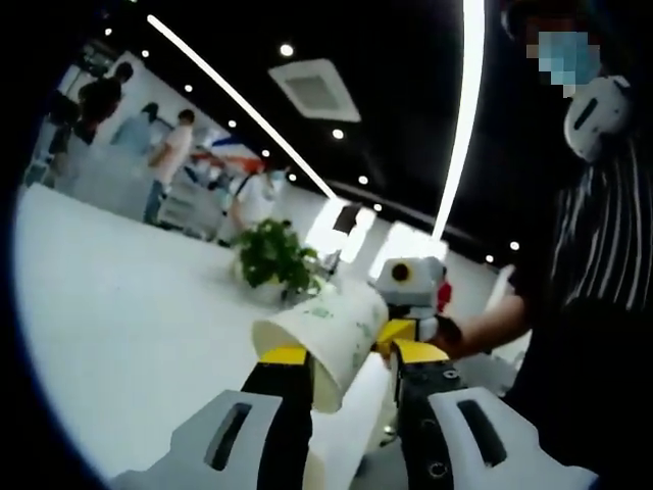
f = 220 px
point x=432, y=270 depth (from camera): 27.0 cm
point x=417, y=315 z-depth: 22.8 cm
camera depth of point x=323, y=182: 552.7 cm
camera-to-point x=487, y=282 distance: 481.1 cm
point x=359, y=252 depth value: 578.9 cm
depth reading for point x=187, y=281: 57.8 cm
